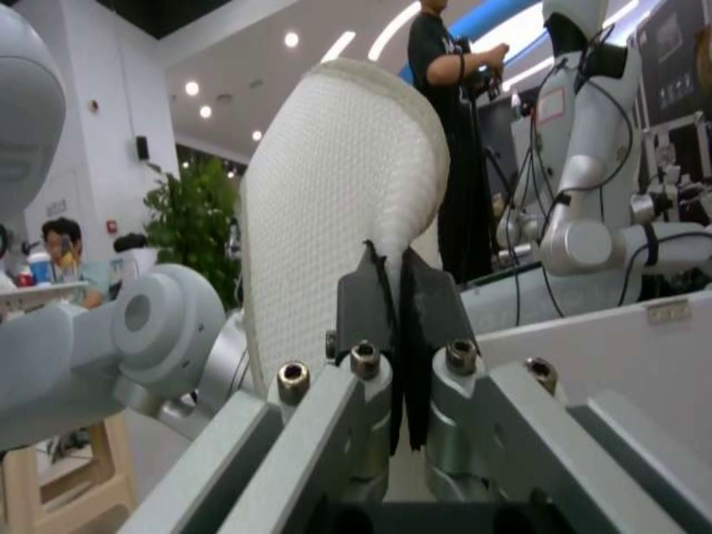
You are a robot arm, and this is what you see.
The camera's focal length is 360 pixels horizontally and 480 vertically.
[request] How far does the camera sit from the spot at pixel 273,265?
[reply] ~174 millimetres
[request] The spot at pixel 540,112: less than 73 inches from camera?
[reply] Yes
